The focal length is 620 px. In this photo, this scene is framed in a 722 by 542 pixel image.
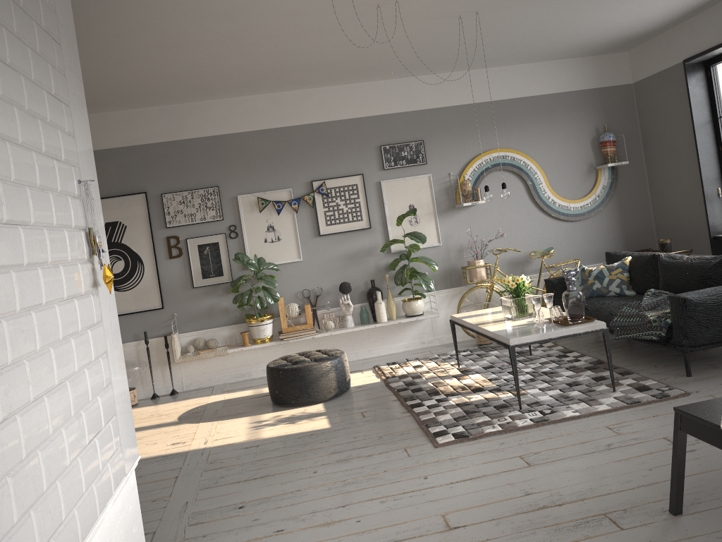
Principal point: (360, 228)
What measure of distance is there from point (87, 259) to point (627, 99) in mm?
6711

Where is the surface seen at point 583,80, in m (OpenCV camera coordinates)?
(2.59, -1.73, 7.27)

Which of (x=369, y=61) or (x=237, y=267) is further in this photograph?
(x=237, y=267)

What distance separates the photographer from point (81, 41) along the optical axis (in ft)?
14.4

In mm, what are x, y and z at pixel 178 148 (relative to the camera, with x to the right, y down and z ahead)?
(-1930, -844, 6606)

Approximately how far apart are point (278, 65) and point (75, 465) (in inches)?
175

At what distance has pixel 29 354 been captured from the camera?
169cm

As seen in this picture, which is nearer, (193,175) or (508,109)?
(193,175)

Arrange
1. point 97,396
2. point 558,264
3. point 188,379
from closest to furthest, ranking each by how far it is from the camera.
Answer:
1. point 97,396
2. point 188,379
3. point 558,264

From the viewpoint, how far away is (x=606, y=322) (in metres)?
5.38

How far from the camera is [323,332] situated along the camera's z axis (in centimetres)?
652

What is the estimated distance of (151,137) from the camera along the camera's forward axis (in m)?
6.57

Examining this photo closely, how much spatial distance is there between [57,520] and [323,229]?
516 centimetres

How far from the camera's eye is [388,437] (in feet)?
13.6

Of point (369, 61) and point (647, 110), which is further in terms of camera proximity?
point (647, 110)

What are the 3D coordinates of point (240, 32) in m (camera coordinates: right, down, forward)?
(-0.91, -1.47, 4.68)

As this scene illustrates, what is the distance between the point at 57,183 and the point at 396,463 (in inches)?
99.4

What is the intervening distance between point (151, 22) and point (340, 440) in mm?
3114

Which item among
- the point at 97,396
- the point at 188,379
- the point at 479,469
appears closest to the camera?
the point at 97,396

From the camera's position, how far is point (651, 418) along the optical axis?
12.4ft

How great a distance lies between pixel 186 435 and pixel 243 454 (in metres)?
0.87

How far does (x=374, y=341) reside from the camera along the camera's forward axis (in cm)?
685

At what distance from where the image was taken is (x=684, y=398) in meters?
4.06
